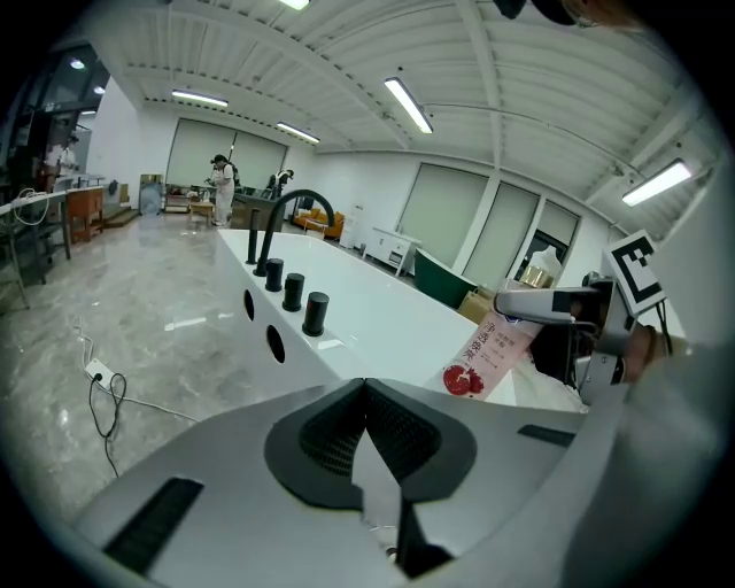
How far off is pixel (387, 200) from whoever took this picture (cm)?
Around 376.4cm.
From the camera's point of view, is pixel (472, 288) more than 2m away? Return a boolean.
True
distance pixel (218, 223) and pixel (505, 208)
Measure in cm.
About 562.9cm apart.
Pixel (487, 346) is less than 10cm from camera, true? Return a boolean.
False
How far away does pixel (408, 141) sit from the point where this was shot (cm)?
284.2cm from the camera.
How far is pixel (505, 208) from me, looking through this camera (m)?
Around 2.436m.
